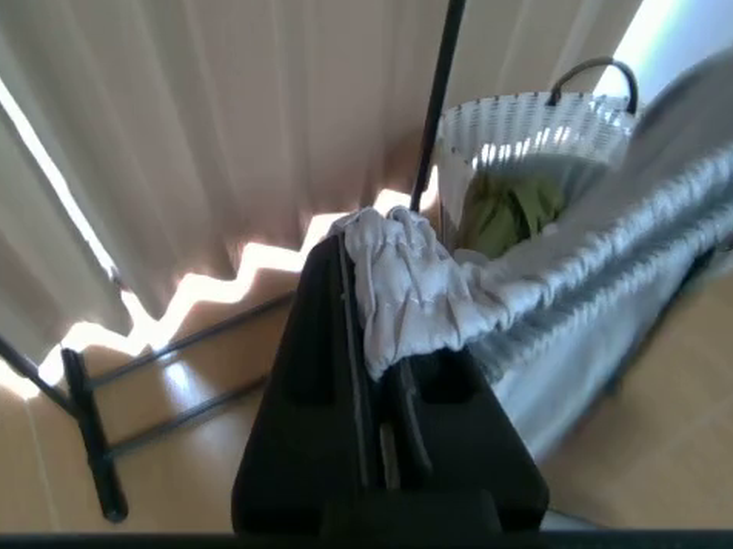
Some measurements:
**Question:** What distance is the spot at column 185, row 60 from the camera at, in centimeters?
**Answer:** Roughly 75.8 centimeters from the viewpoint.

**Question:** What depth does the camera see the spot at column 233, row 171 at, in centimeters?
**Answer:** The spot at column 233, row 171 sits about 98.6 centimeters away.

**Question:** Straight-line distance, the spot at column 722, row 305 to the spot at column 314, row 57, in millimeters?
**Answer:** About 1092 millimeters, straight-line.

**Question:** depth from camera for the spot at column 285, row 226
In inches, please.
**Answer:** It's roughly 46.4 inches from the lens.

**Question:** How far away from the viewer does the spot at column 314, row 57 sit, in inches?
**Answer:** 35.3 inches.

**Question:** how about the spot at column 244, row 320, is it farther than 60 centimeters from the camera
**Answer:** Yes.

